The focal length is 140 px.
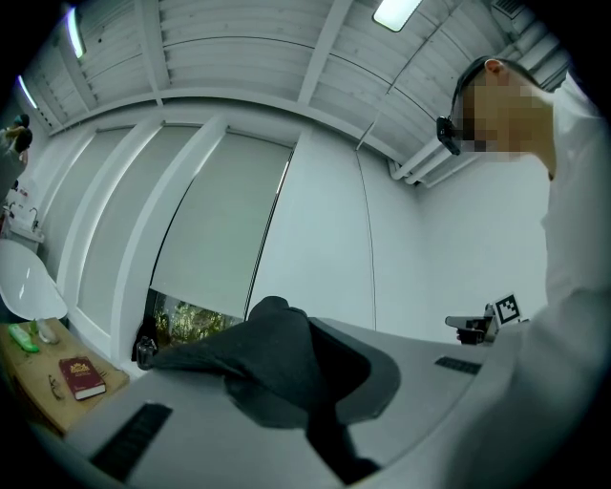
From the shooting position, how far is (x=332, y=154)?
1.19 m

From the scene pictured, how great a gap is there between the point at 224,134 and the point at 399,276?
2.13 m

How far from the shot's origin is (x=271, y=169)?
118.5cm

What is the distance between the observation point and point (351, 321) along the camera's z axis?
0.82 meters

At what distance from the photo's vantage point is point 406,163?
3.780ft

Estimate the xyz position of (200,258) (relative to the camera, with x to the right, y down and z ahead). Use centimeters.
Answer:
(-68.9, 8.4, 84.7)

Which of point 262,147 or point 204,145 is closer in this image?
point 204,145

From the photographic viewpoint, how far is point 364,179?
1.21 m

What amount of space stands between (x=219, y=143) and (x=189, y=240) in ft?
3.31

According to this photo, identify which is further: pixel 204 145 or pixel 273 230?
pixel 204 145

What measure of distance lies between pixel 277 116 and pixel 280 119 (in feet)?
0.26

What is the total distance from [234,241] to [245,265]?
0.19 meters

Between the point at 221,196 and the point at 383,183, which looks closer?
the point at 221,196

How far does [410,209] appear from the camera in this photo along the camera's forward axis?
1.31m

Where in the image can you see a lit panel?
[396, 11]

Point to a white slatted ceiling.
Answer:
[238, 57]

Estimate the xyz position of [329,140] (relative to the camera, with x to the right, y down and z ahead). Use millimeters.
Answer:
(262, -1056, 1249)

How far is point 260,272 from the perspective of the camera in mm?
744

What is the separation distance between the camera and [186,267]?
80.5 cm
